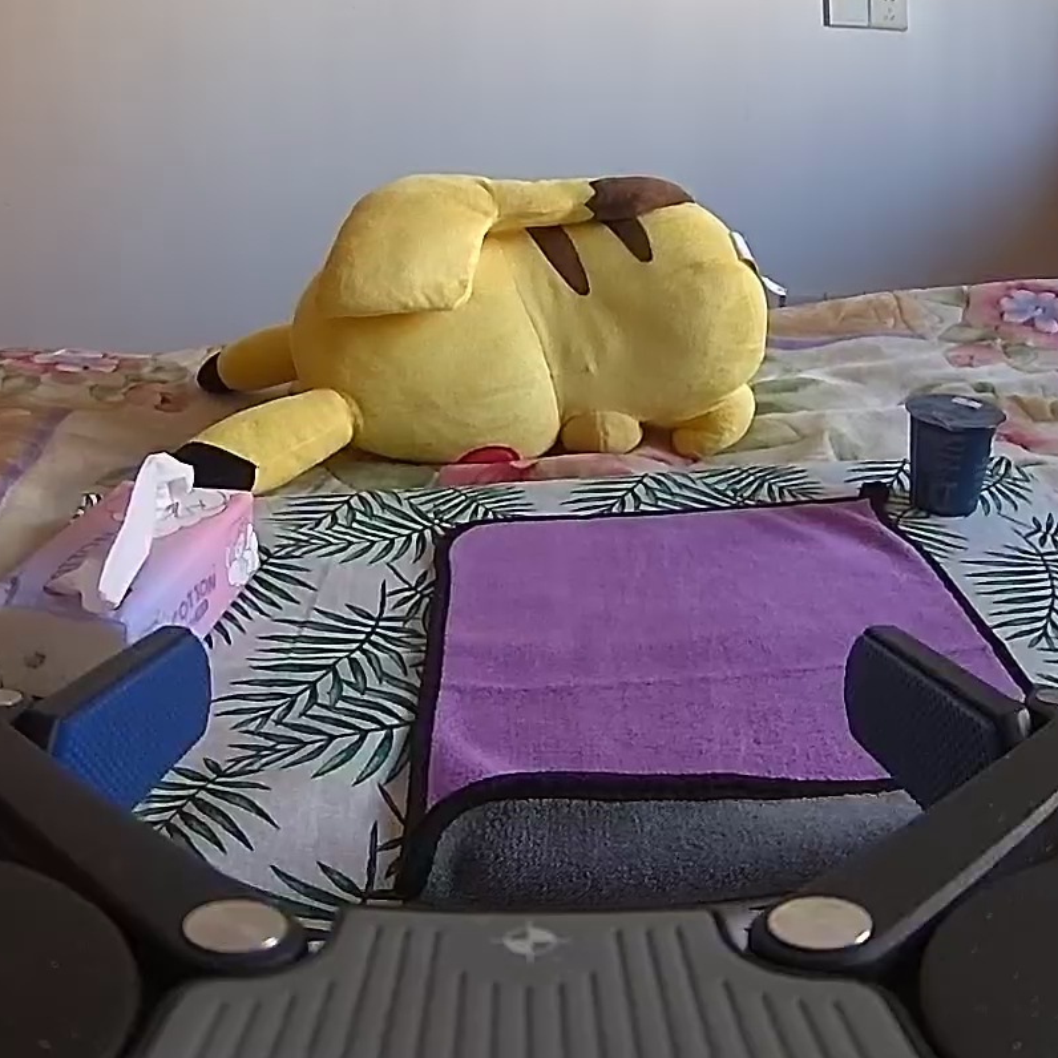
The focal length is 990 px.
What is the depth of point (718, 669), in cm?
44.3
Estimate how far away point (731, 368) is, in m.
0.763
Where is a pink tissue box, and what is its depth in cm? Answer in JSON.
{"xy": [152, 581], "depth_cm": 43.2}
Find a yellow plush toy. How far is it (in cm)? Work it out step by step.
Position in the image: (527, 324)
Endpoints: (462, 174), (484, 460)
Size in pixels = √((484 - 462)² + (460 - 174)²) = 287 px
True size ≈ 22.1 cm
Distance from the camera = focal length · true size / size in pixels = 990 · 22.1 / 287 = 76.2 cm
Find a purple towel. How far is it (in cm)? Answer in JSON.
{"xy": [686, 643], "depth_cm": 46.5}
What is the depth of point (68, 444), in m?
0.753
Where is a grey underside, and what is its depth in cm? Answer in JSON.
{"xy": [659, 856], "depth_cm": 30.8}
